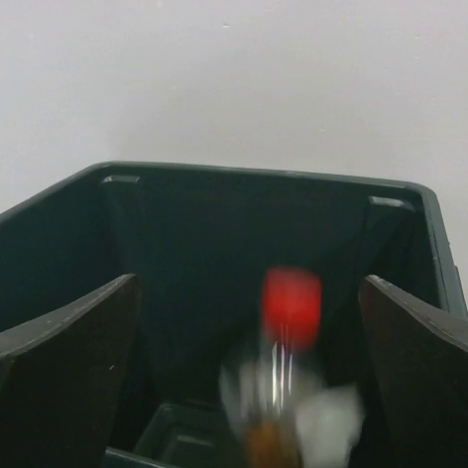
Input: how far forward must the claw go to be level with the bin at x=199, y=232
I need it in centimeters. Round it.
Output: 17 centimeters or so.
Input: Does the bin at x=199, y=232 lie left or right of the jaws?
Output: Left.
